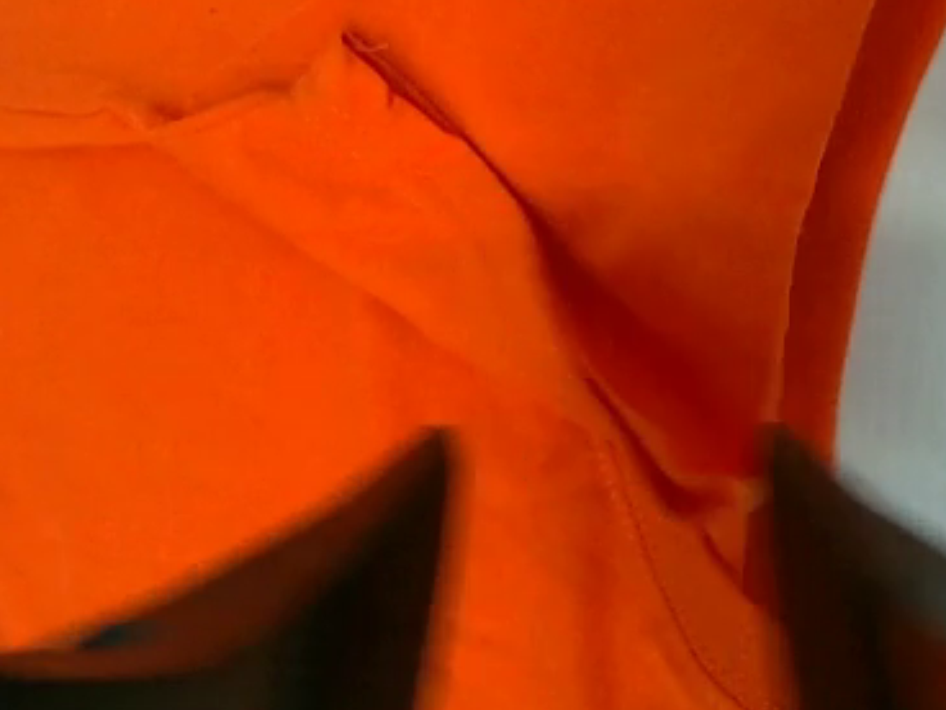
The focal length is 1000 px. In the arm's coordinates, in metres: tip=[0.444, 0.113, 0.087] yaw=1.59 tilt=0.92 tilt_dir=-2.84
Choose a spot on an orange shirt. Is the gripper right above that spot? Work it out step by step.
Orange shirt: pixel (96, 214)
Going straight down, the gripper lands at: (707, 396)
Gap right in the image ~ -0.170 m
Gap up in the image ~ 0.042 m
Image right, in the arm's axes = (cos(yaw), sin(yaw)) = (cos(1.59), sin(1.59)) = (-0.019, 1.000)
Image up, in the arm's axes = (-sin(yaw), cos(yaw)) = (-1.000, -0.019)
Move = gap right * image right + gap up * image up = -0.170 * (-0.019, 1.000) + 0.042 * (-1.000, -0.019) = (-0.039, -0.171) m
Goal = tip + move = (0.444, 0.113) + (-0.039, -0.171) = (0.405, -0.058) m
Distance to move = sqrt((-0.039)**2 + (-0.171)**2) = 0.175 m
Lined up (within 0.02 m)? 0.175 >= 0.02, so no
